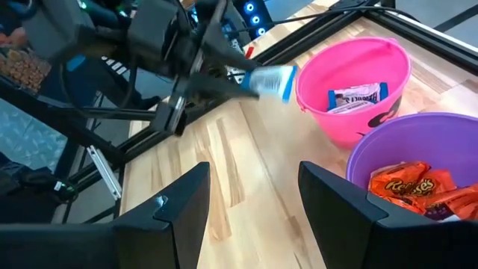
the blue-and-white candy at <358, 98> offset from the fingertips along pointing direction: 0.297m
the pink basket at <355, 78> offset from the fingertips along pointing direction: 0.320m
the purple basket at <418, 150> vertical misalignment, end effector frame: down 0.062m
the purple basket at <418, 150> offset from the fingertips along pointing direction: 0.162m
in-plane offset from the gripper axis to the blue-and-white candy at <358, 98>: right 0.187m; down 0.029m
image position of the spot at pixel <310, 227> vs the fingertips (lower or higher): lower
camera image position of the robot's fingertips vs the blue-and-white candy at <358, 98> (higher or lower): lower
